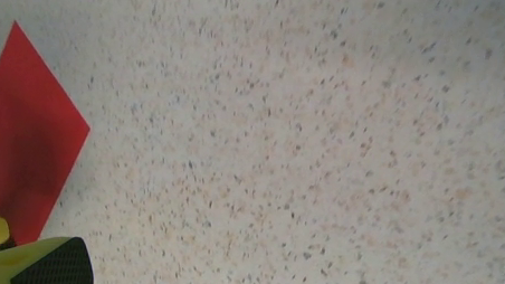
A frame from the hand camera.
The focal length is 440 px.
1. State whether the thin bright red paper sheet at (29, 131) appears left or right of the gripper. Return JSON.
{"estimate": "left"}
2. I want to know how far the thin bright red paper sheet is from the camera. Measure in centimetres. Return JSON.
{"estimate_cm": 40.3}
